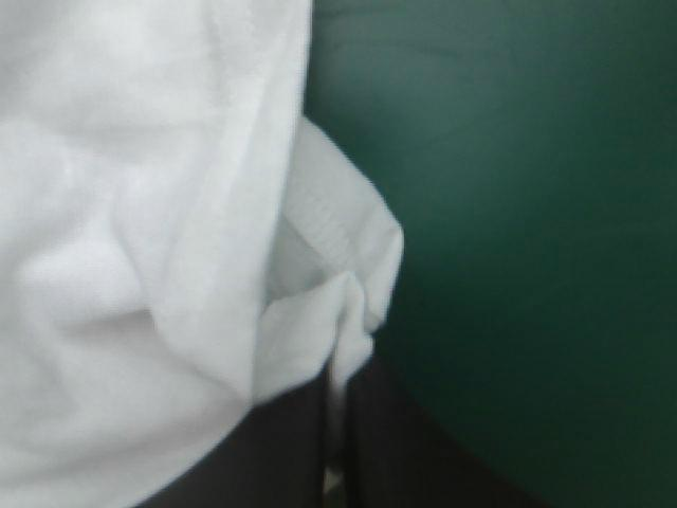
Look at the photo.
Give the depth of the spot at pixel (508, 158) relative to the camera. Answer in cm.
11.3cm.
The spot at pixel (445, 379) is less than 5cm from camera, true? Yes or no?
No.
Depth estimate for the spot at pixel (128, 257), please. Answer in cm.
11.7cm.
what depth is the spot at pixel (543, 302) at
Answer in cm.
12.0cm.
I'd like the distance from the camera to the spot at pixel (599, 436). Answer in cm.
12.7cm.
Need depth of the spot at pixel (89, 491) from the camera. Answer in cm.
12.0cm.
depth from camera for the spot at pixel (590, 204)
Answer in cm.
11.6cm.
